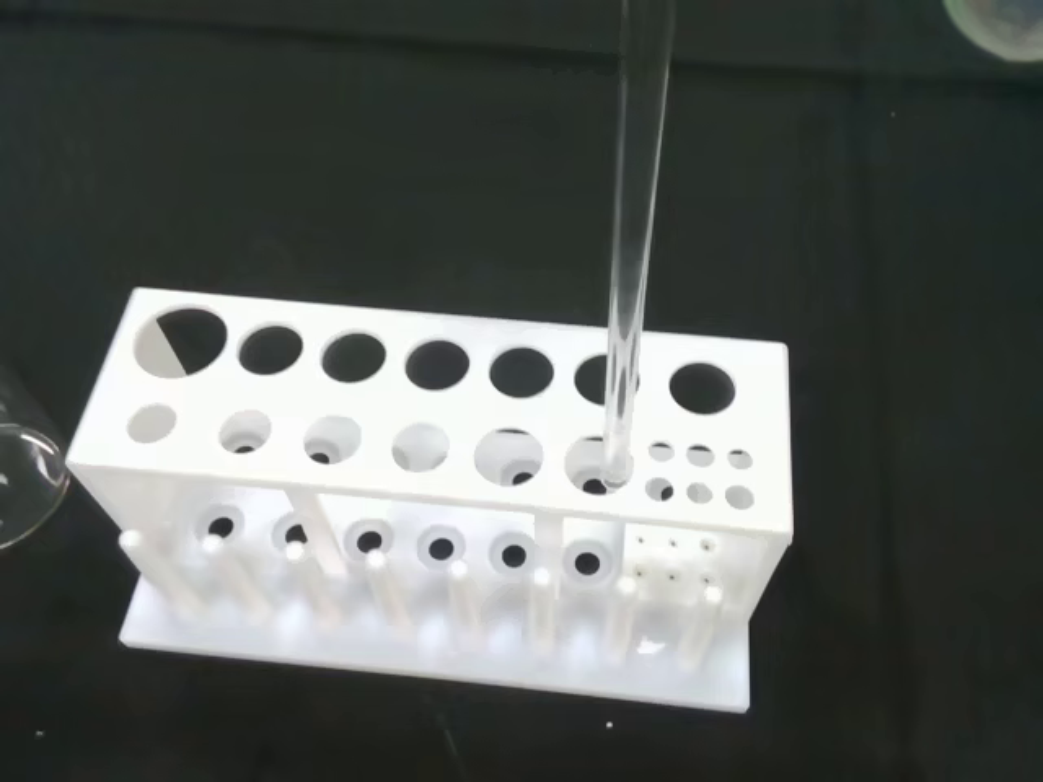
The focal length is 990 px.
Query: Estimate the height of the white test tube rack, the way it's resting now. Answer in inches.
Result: 3.5
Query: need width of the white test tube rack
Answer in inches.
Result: 5.3
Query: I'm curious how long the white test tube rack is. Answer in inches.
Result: 9.0
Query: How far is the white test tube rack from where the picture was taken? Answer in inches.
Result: 12.4
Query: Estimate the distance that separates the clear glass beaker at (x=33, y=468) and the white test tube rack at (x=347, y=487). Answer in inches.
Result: 6.2
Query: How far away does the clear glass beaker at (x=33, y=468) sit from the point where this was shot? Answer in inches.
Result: 15.5
